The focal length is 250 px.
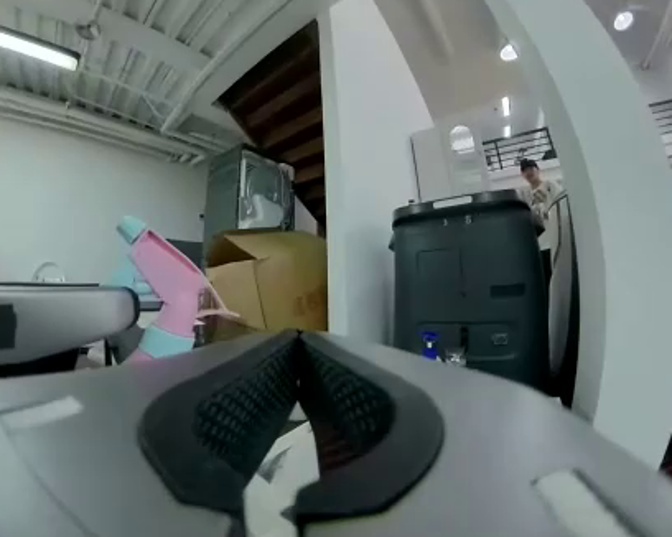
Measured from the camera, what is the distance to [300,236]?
1317 mm

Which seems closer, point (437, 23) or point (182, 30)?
point (182, 30)

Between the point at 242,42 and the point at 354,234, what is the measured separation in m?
1.567

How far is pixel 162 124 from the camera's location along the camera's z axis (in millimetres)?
2162

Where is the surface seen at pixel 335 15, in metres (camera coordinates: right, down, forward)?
(0.053, -1.504, 1.032)

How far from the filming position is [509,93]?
3960 millimetres

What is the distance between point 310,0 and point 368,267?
1.565 meters

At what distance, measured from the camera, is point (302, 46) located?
138.2 centimetres

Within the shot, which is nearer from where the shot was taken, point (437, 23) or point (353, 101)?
point (353, 101)

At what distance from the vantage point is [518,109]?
13.597ft

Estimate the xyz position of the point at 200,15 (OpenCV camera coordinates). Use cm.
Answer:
(-93.8, -178.0, 102.9)

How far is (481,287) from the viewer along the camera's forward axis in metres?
0.793

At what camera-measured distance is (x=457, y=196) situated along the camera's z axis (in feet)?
2.529

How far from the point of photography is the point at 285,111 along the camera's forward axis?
193.9 cm

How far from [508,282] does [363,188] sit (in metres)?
0.706

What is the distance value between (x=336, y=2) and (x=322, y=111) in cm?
96.1

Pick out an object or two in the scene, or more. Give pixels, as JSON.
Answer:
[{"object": "bottle", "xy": [163, 282]}]

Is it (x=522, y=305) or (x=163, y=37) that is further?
(x=163, y=37)
